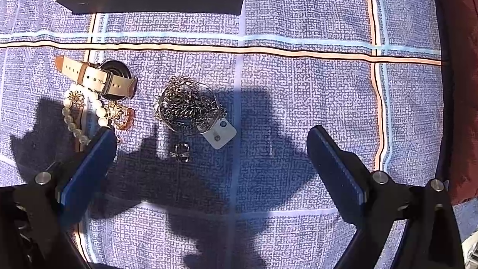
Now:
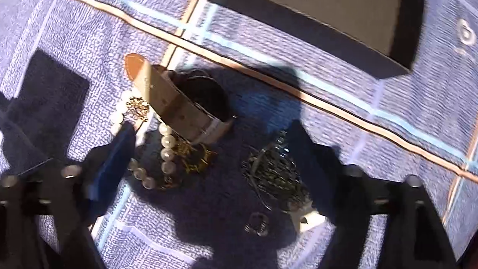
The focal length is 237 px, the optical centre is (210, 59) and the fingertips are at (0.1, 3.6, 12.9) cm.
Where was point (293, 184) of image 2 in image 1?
[194, 111]
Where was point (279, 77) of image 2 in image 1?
[158, 41]
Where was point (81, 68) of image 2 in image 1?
[36, 90]
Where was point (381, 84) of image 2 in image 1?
[242, 17]
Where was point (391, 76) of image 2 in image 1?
[242, 7]
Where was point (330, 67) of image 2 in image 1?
[194, 21]
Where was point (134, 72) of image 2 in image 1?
[60, 65]
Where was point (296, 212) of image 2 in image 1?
[206, 132]
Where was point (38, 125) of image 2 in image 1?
[20, 146]
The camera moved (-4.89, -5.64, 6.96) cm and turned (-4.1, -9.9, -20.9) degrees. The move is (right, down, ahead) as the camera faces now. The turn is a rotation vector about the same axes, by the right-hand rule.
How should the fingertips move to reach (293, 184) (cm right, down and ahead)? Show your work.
Match in image 1: (194, 111)
Lens distortion: too large to triangulate
Depth ≈ 14.2 cm
Right of the camera ≈ 5.8 cm
Down from the camera ≈ 8.7 cm
From the fingertips = (right, down, depth) - fingertips = (5.8, 8.7, 14.2) - (0.1, 3.6, 12.9) = (5.7, 5.1, 1.3) cm
Between the fingers? no
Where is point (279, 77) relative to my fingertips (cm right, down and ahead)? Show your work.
Match in image 1: (158, 41)
Lens distortion: small
Without the rotation = (158, 41) rotated by (4.1, 9.9, 20.9) degrees = (211, 15)
Parallax in x = 211 - 279 = -68 px
Pixels from centre = 211 - 210 = 1 px
Depth = (focal length · move right - pixels from centre · move ahead) / parallax = (237 · (-4.89) - 1 · 6.96) / (-68) = (-1158.93 - 6.96) / (-68) = -1165.89 / (-68) = 17.1 cm
Right of the camera = (x - centre x) · depth / focal length = (279 - 210) · 17.1 / 237 = 5.0 cm
Down from the camera = (y - centre y) · depth / focal length = (77 - 59) · 17.1 / 237 = 1.3 cm
From the fingertips = (right, down, depth) - fingertips = (5.0, 1.3, 17.1) - (0.1, 3.6, 12.9) = (4.9, -2.3, 4.2) cm
Between the fingers? no
